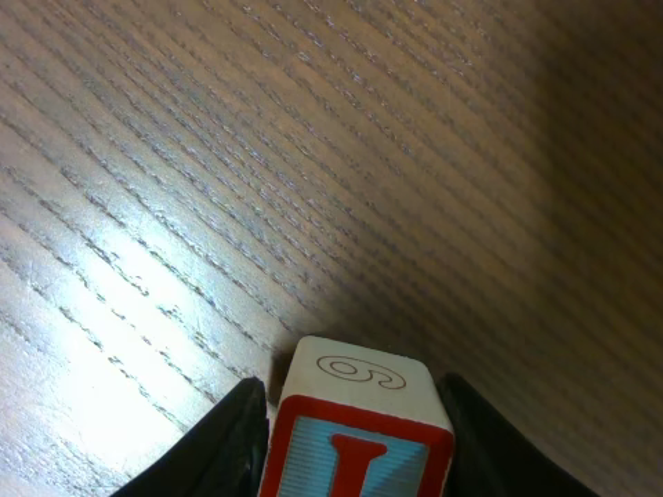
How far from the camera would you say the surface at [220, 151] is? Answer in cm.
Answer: 9.7 cm
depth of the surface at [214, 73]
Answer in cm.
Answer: 9.6 cm
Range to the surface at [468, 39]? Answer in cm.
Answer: 9.3 cm
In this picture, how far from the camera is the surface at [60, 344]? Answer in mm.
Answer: 104 mm
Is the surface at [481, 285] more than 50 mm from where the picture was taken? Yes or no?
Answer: Yes
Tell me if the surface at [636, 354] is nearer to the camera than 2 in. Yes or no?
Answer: No
